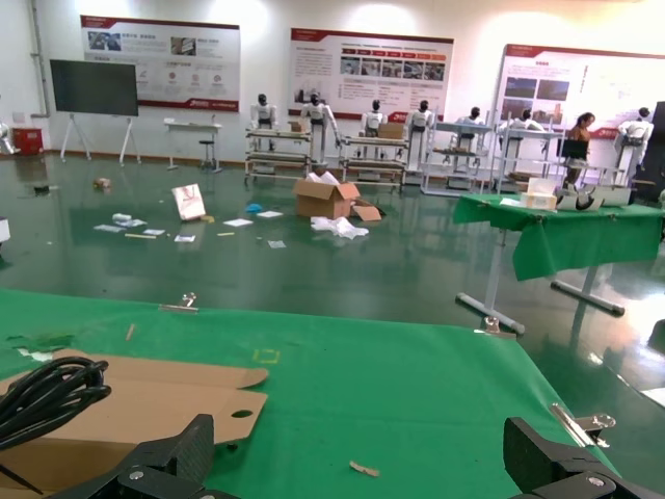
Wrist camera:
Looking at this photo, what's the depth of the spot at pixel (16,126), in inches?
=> about 223.2 in
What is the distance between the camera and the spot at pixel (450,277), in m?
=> about 3.197 m
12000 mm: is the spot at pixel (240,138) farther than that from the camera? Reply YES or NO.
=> NO
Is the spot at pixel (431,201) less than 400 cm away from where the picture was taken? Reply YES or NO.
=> NO
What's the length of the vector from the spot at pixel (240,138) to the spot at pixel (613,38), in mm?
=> about 5161 mm
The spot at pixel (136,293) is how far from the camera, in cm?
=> about 253.8 cm
